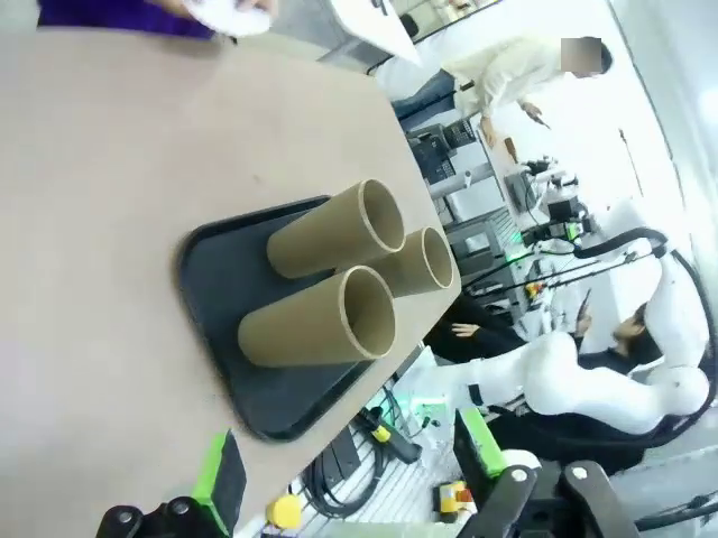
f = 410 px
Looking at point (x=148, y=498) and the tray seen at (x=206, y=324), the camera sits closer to point (x=148, y=498).
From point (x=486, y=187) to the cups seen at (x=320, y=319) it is 290 centimetres.
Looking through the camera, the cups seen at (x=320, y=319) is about 35 centimetres away.
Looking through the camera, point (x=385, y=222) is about 47 centimetres away.
